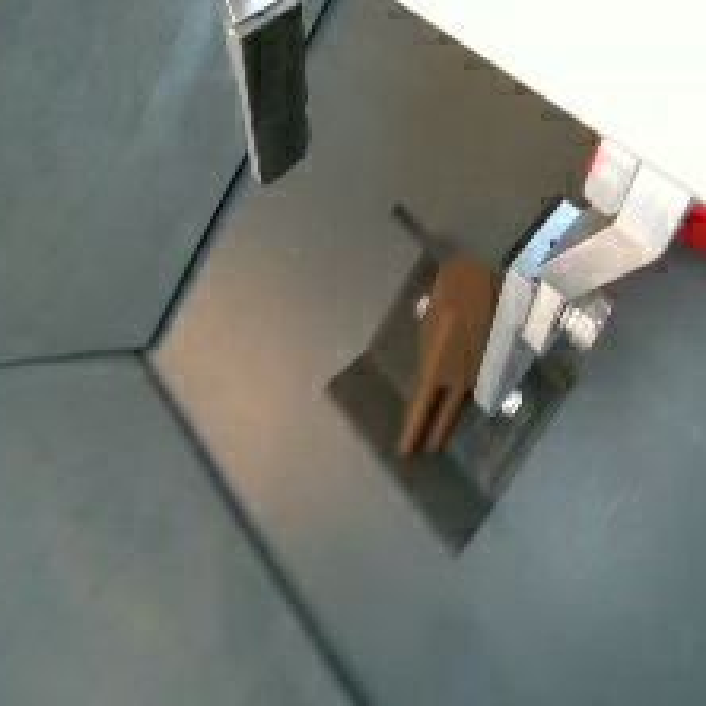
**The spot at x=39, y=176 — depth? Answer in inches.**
It's roughly 15.6 inches from the lens.

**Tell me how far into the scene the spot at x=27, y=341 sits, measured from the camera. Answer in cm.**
Maybe 43.6 centimetres.

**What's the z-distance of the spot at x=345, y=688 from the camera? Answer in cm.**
Depth: 35.4 centimetres.

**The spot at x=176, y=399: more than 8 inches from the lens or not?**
yes

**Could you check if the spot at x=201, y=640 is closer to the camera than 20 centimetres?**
no

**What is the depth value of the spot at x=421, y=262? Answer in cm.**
34.9 centimetres, roughly.

